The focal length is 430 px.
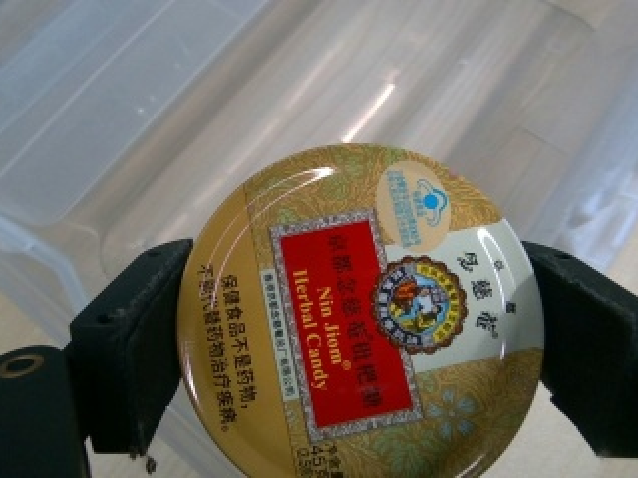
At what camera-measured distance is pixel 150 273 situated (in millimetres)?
80

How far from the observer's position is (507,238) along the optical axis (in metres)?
0.082

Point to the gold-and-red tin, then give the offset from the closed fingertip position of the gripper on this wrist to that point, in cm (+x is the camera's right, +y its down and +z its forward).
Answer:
(357, 319), offset (-0.1, 0.7, -3.6)

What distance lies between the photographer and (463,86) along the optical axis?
0.269 meters

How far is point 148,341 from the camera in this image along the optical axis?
0.072 meters

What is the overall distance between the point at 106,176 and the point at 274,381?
22.7cm

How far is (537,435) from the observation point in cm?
20.8

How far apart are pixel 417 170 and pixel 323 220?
0.067 feet

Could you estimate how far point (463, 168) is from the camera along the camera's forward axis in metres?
0.252

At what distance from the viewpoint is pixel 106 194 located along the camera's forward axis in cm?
25.5

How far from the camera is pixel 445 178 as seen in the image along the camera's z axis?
0.273ft

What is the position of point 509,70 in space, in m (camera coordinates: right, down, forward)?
(0.119, -0.106, 0.272)

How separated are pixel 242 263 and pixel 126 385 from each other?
27 mm

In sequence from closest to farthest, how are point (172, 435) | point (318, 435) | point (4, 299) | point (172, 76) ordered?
point (318, 435) → point (172, 435) → point (4, 299) → point (172, 76)

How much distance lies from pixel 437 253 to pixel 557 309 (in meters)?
0.026

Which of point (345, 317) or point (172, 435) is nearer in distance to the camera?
point (345, 317)

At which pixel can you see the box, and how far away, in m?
(190, 110), 0.271 m

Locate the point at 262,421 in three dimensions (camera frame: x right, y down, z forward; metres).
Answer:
(-0.010, 0.032, 0.075)
